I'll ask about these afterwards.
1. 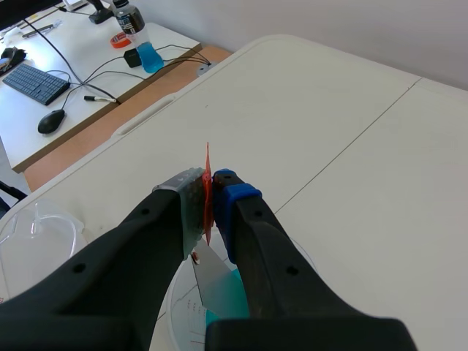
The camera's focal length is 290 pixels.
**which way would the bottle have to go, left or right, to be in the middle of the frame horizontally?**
Right.

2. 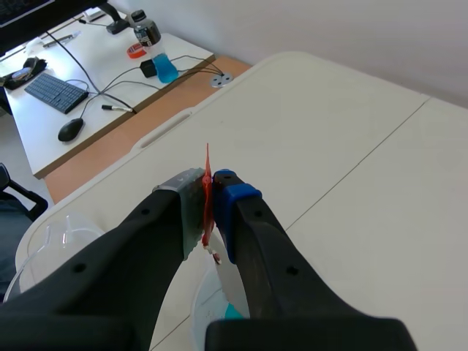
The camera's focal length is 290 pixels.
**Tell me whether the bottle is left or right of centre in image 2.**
Left.

